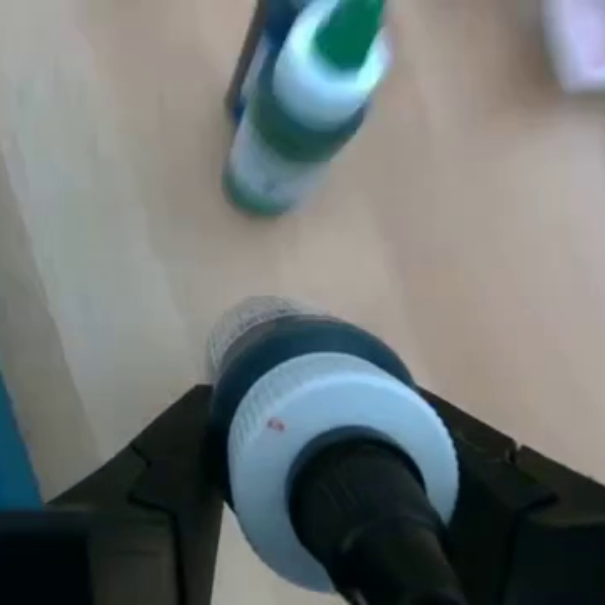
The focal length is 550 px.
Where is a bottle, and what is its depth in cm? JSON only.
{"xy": [303, 118], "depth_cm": 15.5}
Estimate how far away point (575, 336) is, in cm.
25.7
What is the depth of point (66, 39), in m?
0.230
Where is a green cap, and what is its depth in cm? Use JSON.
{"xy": [347, 32], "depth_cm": 14.0}
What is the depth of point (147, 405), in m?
0.214
